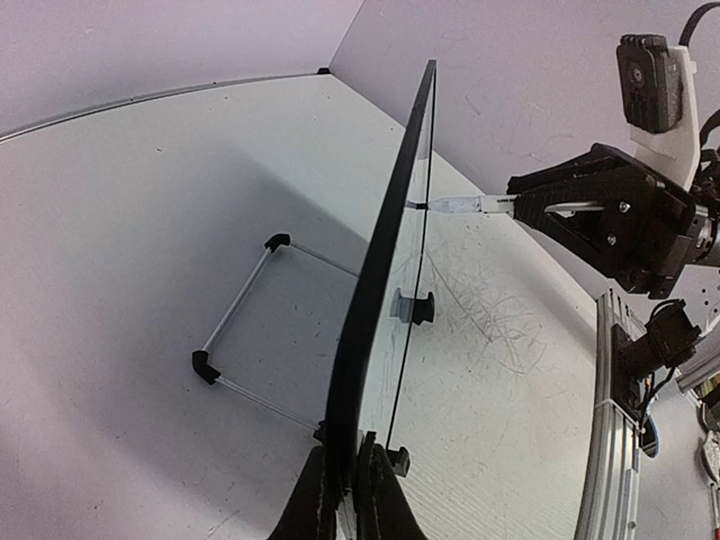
(1) 20 centimeters — is the point at (668, 361) closer than that to the camera? Return a boolean.
Solution: false
(2) When you look at this picture and think about how far things are from the camera, which would you say is nearer, the point at (246, 236) or the point at (258, 142)?
Solution: The point at (246, 236) is closest.
(3) So how far away from us is the point at (264, 180) in this picture?
Solution: That's 42.0 centimeters.
(4) If I drew a straight line from the point at (668, 361) to the point at (680, 293), how long would it be?
Solution: Close to 23.9 centimeters.
(5) how much farther is the point at (680, 293) compared to the point at (115, 379)
Solution: Depth difference is 34.3 centimeters.
(6) How far is the point at (325, 246) from where the picture was taken?
Solution: Estimated at 39.3 centimeters.
